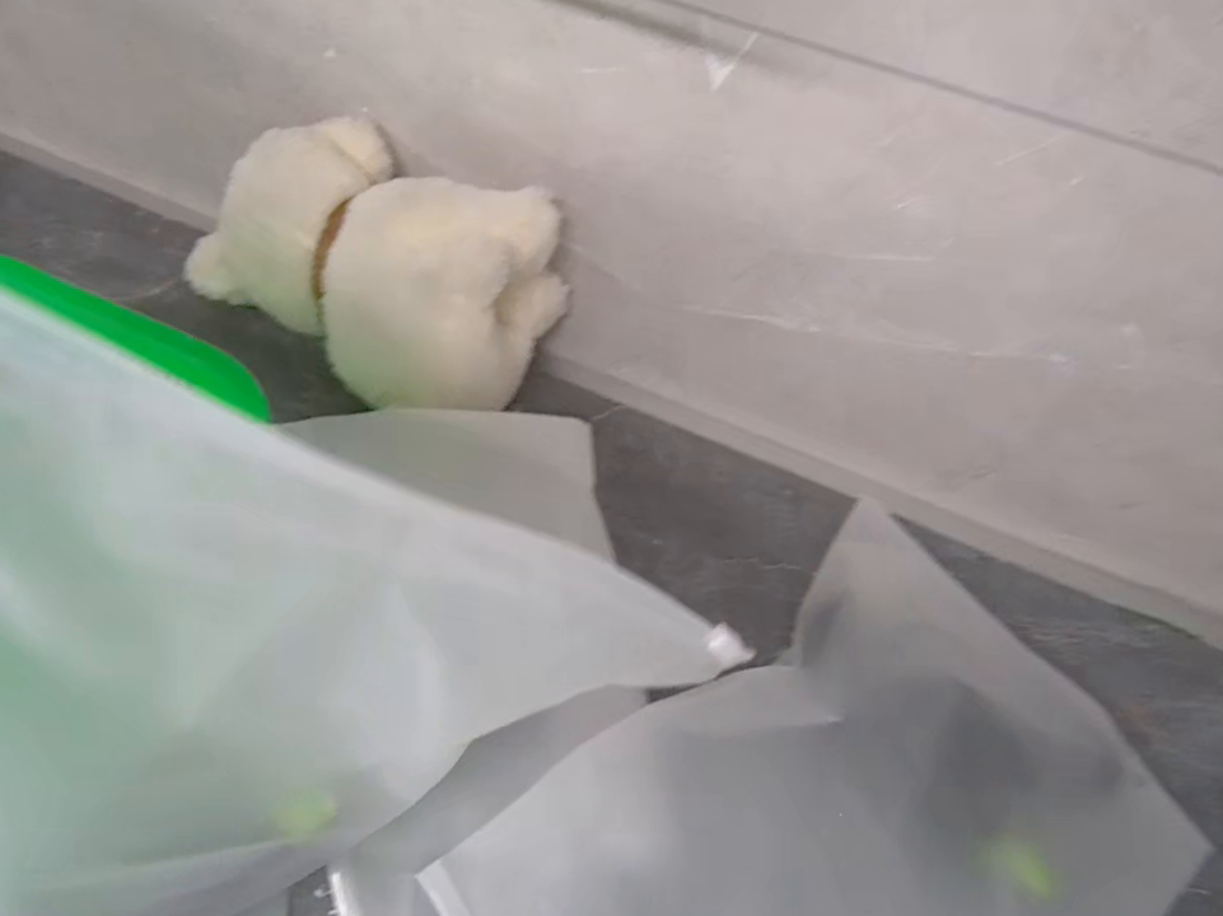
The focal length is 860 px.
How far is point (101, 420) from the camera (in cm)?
15.2
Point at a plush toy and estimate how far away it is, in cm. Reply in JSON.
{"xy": [401, 269], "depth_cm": 48.8}
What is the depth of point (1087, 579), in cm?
54.8
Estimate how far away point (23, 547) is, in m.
0.17
